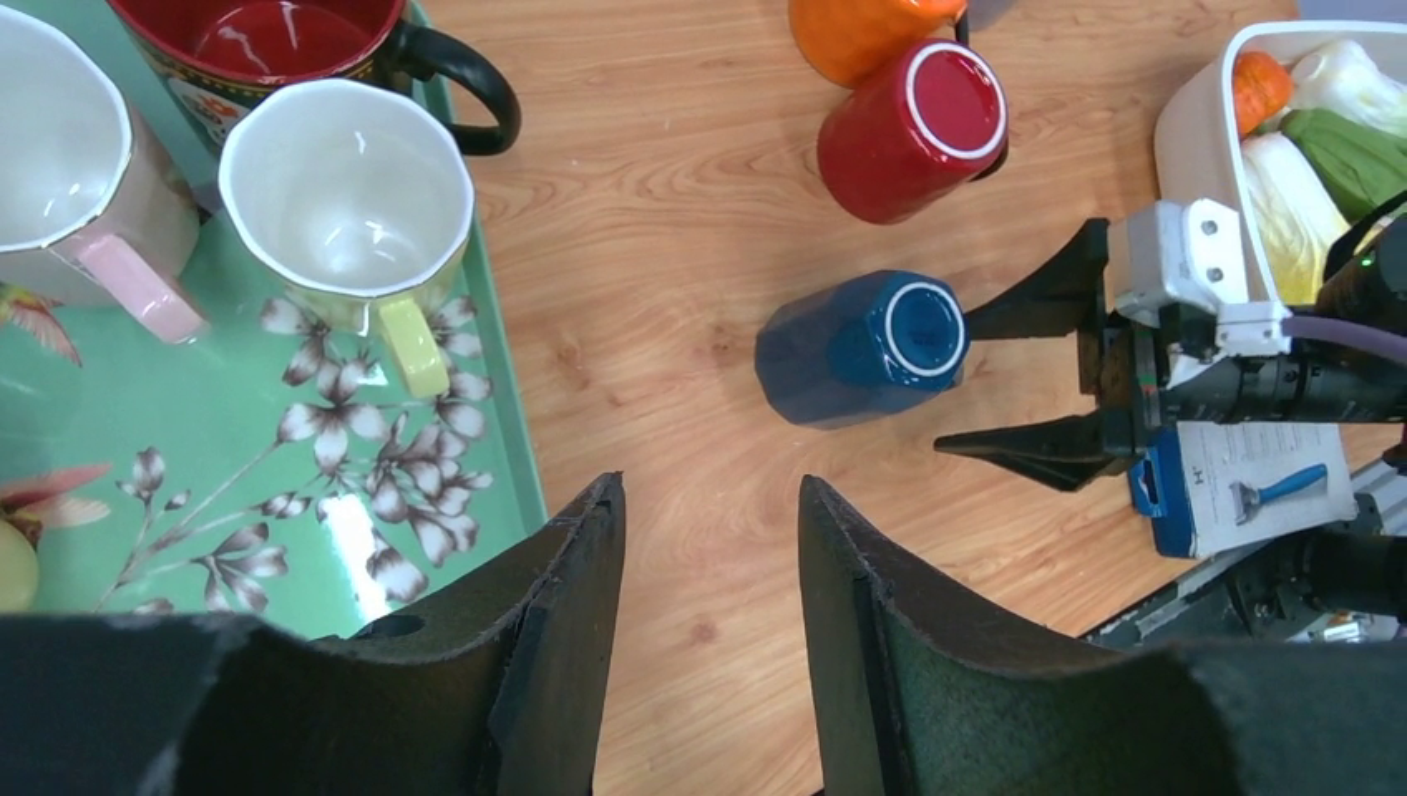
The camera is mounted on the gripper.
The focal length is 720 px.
**pos of the red mug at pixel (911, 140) relative to cam, x right, y down, z forward, in centimeters**
[10.9, -14.8, 39.9]

**so where's the handle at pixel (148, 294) relative to the camera? x, y, z please, in centimeters, axes x right, y down, z forward.**
[-19.5, -3.8, 24.3]

